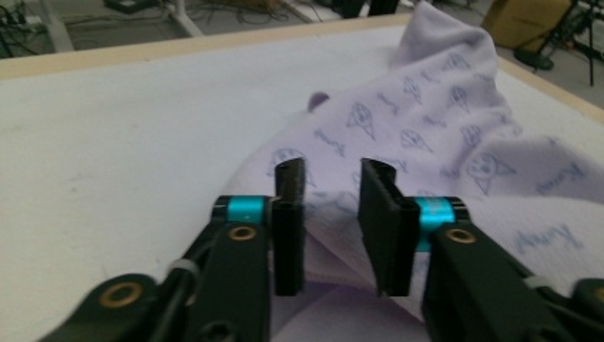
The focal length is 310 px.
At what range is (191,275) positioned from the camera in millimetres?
62

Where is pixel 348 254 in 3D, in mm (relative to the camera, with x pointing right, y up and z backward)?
(17, -31, -114)

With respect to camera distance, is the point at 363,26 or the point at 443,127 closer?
the point at 443,127

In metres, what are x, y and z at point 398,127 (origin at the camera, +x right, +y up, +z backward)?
(0.073, 0.033, -0.236)

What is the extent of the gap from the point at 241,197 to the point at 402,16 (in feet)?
1.864

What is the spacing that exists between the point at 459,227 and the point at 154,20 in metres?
2.063

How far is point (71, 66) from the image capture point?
277 millimetres

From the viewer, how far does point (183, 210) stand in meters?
0.181

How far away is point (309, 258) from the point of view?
0.416ft

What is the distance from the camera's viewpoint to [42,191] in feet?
0.575

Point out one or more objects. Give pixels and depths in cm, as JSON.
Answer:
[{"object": "cloth", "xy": [456, 128], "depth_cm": 25.1}]

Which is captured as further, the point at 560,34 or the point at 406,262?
the point at 560,34

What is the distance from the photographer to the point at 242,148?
0.225 metres

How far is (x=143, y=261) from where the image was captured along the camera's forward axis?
0.157 m

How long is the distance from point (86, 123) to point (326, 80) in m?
0.210

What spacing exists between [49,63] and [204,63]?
13.7 cm

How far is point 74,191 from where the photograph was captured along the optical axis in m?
0.178

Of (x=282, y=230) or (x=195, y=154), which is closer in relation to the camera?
(x=282, y=230)
